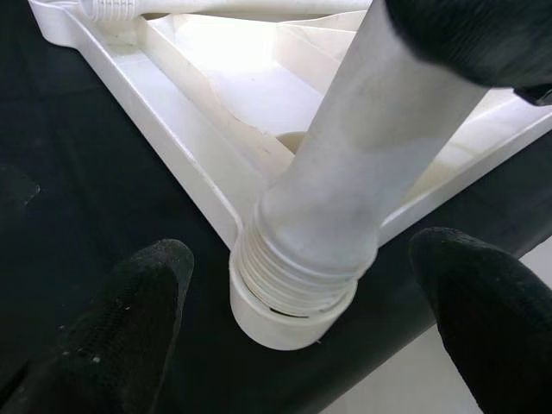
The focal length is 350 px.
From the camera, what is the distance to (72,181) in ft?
0.743

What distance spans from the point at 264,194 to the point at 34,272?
0.136 m

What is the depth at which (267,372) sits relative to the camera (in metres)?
0.165

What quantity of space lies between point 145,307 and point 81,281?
5.48 inches

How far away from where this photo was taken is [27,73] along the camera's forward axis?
297 mm

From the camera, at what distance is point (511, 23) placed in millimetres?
85

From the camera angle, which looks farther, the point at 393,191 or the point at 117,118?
the point at 117,118

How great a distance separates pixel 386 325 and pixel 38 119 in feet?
0.918

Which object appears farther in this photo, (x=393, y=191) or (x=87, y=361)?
(x=393, y=191)

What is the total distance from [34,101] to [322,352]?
0.920 ft

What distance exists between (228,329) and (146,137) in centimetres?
15.8

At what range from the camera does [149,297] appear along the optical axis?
0.072 metres

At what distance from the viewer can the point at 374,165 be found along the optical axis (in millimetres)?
97

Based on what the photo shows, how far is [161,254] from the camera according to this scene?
0.284 feet

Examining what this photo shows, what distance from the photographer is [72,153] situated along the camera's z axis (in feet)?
0.796

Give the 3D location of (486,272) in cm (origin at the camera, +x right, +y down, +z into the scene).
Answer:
(4.4, 1.4, 7.3)

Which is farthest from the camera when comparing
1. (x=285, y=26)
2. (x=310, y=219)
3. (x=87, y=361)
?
(x=285, y=26)

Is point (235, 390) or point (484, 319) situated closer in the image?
point (484, 319)

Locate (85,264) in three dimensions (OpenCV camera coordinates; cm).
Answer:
(-10.4, 3.2, 19.1)

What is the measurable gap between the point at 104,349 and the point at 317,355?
0.441 ft

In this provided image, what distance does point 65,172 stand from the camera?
0.231 m

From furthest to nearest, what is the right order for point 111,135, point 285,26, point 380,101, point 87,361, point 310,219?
1. point 285,26
2. point 111,135
3. point 310,219
4. point 380,101
5. point 87,361

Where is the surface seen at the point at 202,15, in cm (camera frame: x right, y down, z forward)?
(-7.0, -18.0, 33.2)
